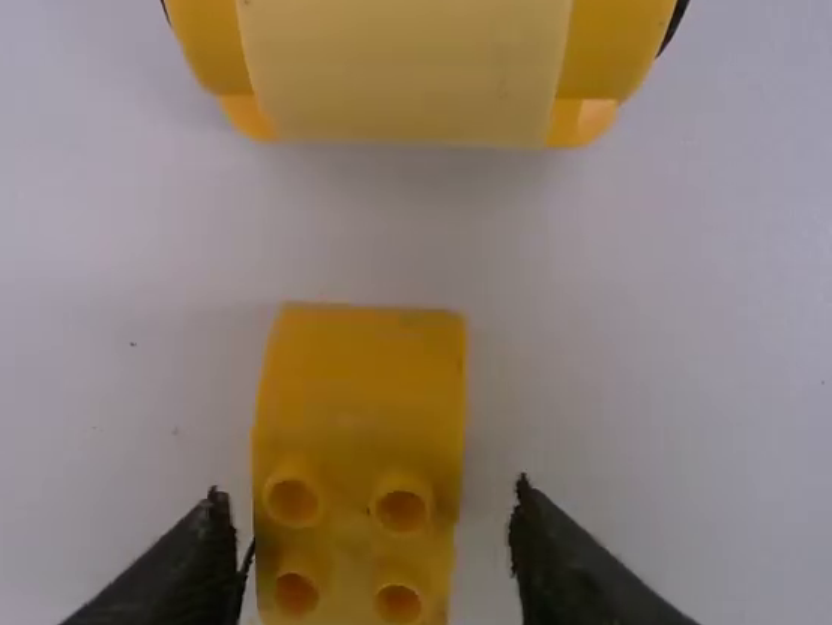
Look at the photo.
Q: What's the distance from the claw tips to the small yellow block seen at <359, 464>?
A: Approximately 1.8 cm.
